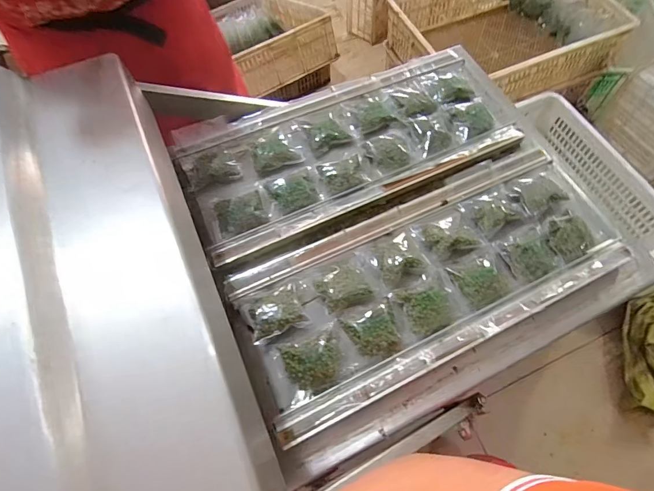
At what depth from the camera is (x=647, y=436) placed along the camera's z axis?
1169mm

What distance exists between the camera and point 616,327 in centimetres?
128.0

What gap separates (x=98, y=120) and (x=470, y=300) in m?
0.575

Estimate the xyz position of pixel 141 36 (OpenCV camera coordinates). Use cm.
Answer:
(-35.7, -40.8, 78.6)

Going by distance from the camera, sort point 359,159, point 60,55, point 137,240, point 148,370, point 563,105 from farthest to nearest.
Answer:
point 563,105 > point 60,55 > point 359,159 > point 137,240 > point 148,370

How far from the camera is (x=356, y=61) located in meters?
2.087

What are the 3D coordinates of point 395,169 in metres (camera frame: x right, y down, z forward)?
(0.127, -0.137, 0.685)

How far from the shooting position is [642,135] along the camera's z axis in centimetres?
124.8

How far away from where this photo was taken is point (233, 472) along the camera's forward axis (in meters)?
0.341

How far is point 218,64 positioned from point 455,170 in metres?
0.584

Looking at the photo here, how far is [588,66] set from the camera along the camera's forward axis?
1216mm

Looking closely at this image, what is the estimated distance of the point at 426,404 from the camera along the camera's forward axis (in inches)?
21.45

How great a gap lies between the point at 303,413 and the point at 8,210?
0.414 m

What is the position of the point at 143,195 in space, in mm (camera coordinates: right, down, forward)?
(-217, -60, 483)

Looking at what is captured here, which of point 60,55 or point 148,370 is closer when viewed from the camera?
point 148,370

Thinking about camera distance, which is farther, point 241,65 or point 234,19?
point 234,19

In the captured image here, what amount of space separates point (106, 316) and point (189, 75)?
0.620 meters

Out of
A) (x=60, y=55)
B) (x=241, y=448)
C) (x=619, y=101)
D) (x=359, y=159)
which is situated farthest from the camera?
(x=619, y=101)

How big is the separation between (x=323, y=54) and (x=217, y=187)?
1094 mm

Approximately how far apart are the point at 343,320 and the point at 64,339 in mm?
320

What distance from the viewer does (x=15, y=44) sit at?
822 millimetres

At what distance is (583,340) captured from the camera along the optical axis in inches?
50.60
